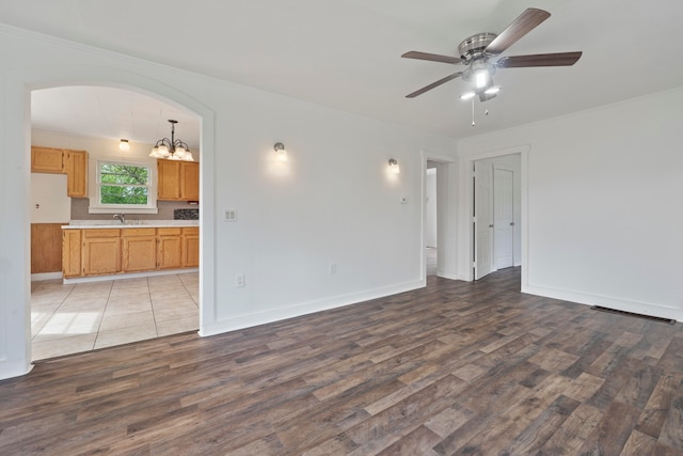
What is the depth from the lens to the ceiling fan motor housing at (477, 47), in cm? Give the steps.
Edge pixels: (457, 50), (497, 36)
Real span across the line of sight ≈ 32.0 cm
Apparent span = √((497 − 457)² + (50 − 36)²) = 42 px
Focal length ≈ 290 px
Depth = focal length × real span / apparent span = 290 × 32.0 / 42 = 221.0 cm
